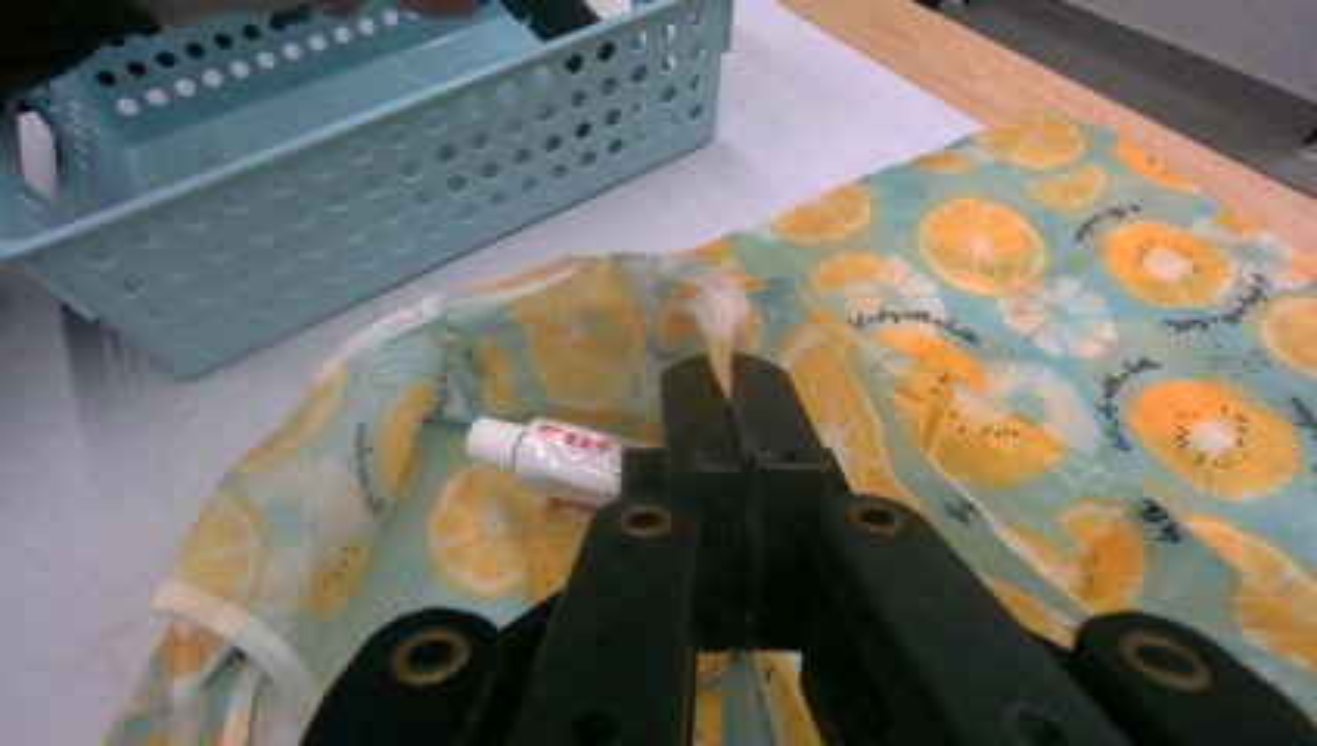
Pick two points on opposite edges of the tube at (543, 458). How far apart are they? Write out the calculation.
Actual size ≈ 2.0 cm
Edge pixels: (536, 490), (553, 421)
Apparent size = sqrt((553 - 536)^2 + (490 - 421)^2) = 71 px
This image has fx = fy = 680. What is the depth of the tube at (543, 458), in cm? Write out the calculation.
Depth = focal length * actual size / apparent size = 680 * 2.0 / 71 = 19.2 cm
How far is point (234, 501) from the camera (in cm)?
19.1
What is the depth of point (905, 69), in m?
0.402
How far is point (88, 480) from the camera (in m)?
0.249
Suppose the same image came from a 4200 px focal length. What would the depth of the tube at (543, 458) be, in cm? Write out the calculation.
Depth = focal length * actual size / apparent size = 4200 * 2.0 / 71 = 118.3 cm
